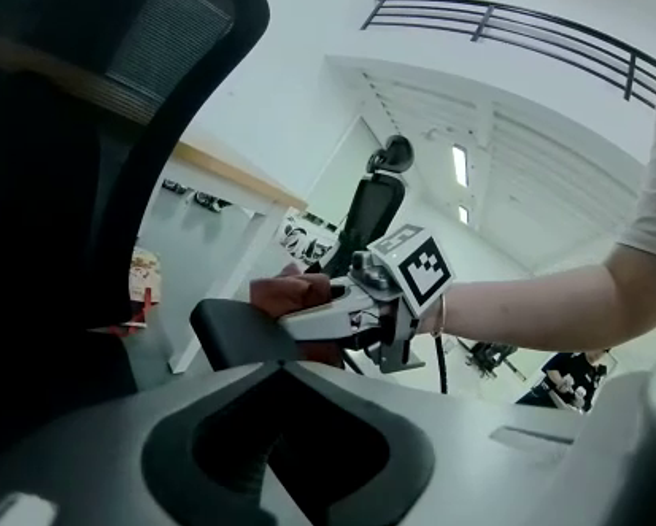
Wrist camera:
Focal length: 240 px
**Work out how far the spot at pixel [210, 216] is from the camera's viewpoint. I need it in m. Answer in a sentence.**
Its depth is about 2.21 m.

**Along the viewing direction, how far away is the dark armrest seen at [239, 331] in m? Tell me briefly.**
Looks like 0.19 m.

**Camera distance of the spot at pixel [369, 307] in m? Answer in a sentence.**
I'd estimate 0.25 m.

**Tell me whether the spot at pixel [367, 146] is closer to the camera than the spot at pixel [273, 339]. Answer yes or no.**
No

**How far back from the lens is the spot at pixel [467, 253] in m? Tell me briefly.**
Estimated at 5.45 m.

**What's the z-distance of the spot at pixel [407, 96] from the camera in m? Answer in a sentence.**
The camera is 2.87 m from the spot at pixel [407, 96].

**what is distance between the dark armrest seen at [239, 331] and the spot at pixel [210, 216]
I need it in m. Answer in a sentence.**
They're about 2.36 m apart.

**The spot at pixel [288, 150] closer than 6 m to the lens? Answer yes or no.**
Yes

